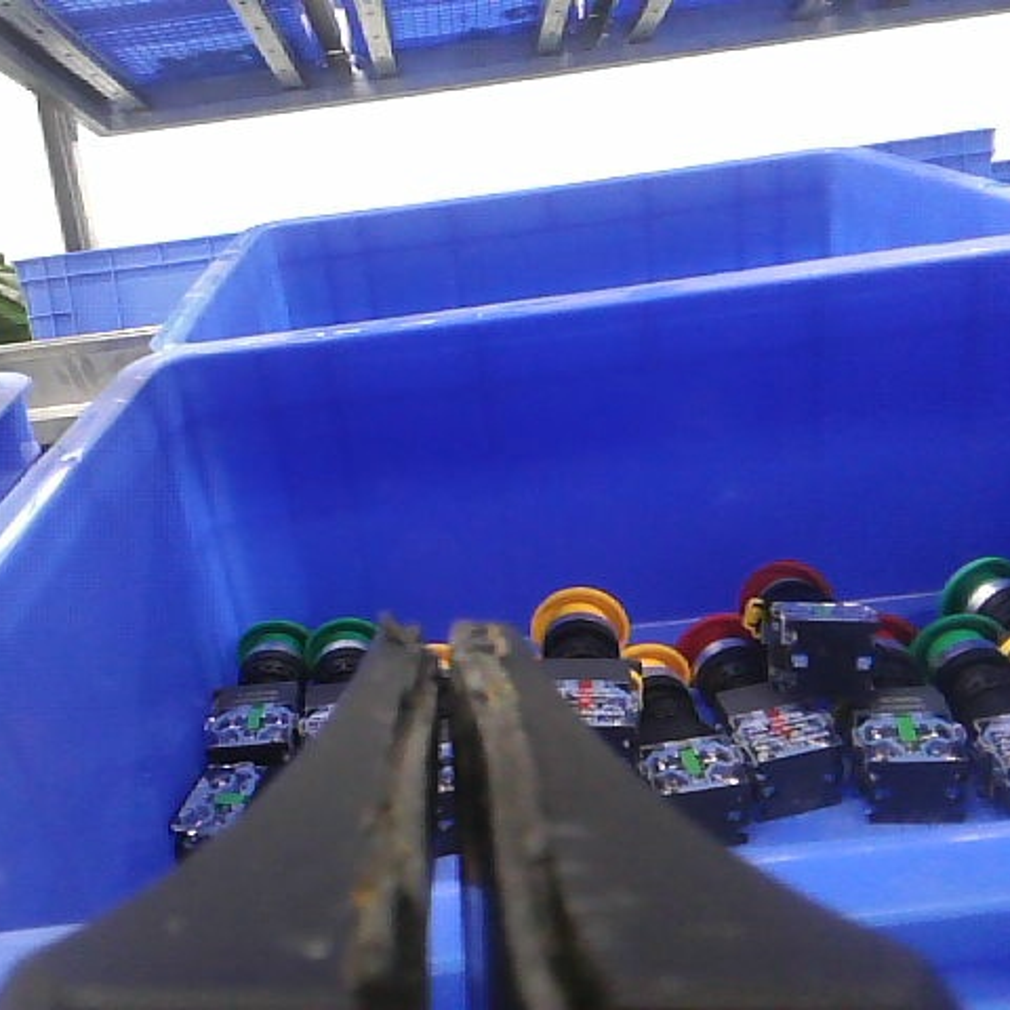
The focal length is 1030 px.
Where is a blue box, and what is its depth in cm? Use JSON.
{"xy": [823, 211], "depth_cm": 73.8}
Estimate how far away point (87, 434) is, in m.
0.354
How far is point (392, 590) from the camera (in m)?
0.476
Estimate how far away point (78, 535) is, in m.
0.323
